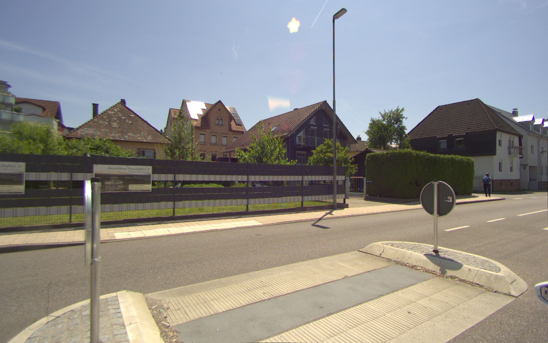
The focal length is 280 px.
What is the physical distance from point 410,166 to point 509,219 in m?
6.33

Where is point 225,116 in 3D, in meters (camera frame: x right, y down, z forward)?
(-8.81, -9.54, 49.23)

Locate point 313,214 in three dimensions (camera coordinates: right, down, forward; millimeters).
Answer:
(1284, 1356, 9695)

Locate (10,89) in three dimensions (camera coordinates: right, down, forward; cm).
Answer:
(-3938, -1188, 4162)

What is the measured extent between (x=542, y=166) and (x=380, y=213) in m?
50.9

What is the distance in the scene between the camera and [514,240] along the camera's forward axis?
6.59 m

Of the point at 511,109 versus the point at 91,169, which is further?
the point at 511,109

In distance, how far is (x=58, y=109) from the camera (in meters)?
68.2

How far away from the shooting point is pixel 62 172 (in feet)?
22.8

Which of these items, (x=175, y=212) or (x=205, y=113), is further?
(x=205, y=113)

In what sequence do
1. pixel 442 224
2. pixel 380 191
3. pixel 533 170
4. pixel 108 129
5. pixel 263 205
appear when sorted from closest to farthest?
pixel 442 224 → pixel 263 205 → pixel 380 191 → pixel 108 129 → pixel 533 170

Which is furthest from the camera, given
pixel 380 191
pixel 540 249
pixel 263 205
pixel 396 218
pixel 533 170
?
pixel 533 170

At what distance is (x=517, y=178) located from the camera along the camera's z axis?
3928 centimetres

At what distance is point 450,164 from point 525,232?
12265mm

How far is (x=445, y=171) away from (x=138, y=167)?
59.2 feet

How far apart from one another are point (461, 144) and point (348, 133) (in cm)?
1425

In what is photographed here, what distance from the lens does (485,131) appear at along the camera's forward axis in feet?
106

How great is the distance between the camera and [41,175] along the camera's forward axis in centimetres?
672

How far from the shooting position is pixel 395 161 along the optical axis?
52.2ft

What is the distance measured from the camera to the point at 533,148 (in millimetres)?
41661

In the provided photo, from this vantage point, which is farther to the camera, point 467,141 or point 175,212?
point 467,141

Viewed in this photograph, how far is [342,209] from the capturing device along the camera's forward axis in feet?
37.5

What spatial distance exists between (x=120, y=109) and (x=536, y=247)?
33082 millimetres
